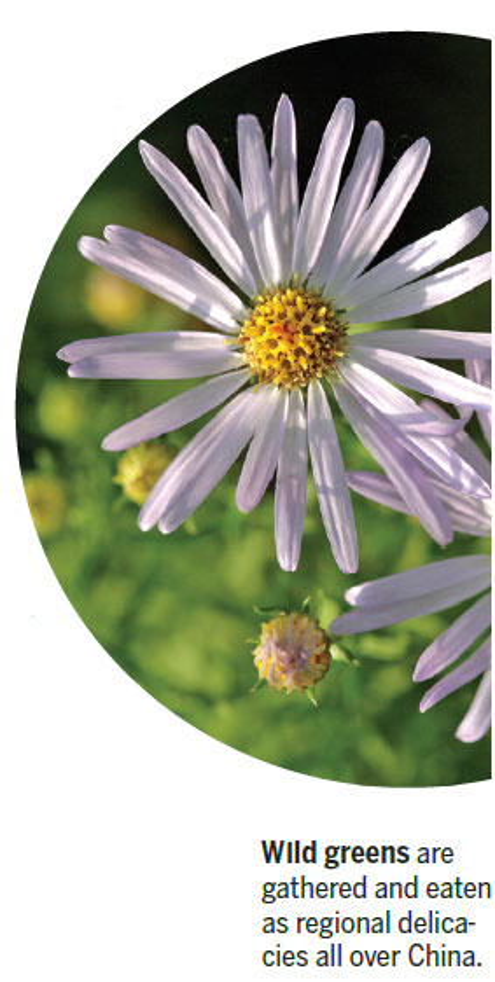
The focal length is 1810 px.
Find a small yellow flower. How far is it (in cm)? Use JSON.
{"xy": [292, 652], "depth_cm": 14.7}
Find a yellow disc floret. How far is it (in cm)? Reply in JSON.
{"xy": [292, 338], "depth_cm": 14.6}
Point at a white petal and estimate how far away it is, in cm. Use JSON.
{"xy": [331, 479], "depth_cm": 14.6}
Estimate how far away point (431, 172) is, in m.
0.14
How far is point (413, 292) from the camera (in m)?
0.14
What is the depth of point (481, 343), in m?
0.14
